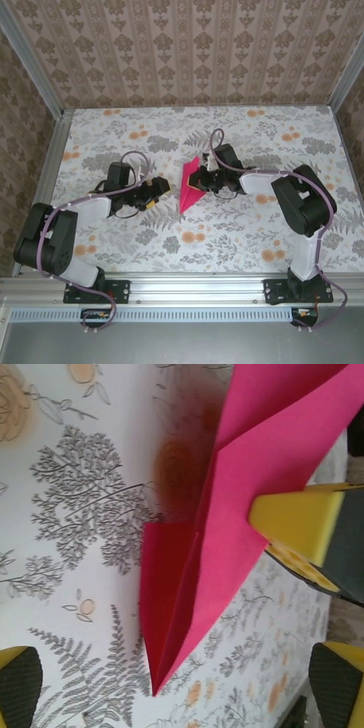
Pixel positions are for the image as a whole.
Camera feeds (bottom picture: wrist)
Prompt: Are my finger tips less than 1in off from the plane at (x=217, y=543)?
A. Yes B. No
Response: B. No

